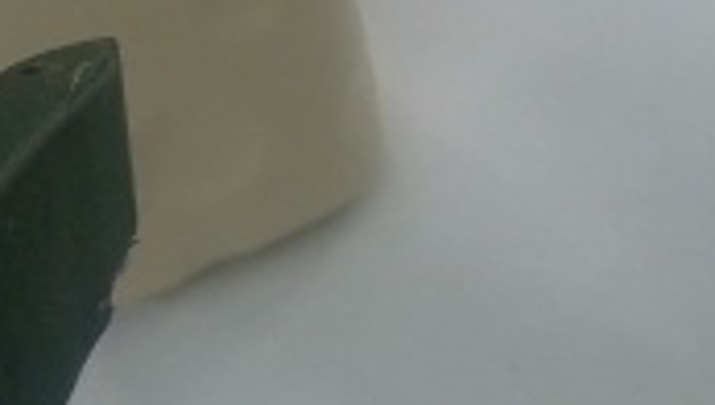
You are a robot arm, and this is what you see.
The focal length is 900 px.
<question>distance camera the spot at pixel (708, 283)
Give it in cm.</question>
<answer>19.2 centimeters.</answer>
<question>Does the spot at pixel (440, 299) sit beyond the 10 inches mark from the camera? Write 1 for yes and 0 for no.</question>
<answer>0</answer>
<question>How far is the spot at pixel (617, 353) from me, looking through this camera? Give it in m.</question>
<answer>0.187 meters.</answer>
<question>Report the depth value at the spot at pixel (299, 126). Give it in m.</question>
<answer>0.181 meters.</answer>
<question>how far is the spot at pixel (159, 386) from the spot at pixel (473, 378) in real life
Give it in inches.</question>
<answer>2.7 inches.</answer>
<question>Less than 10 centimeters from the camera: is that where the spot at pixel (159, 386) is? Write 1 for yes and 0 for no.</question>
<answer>0</answer>
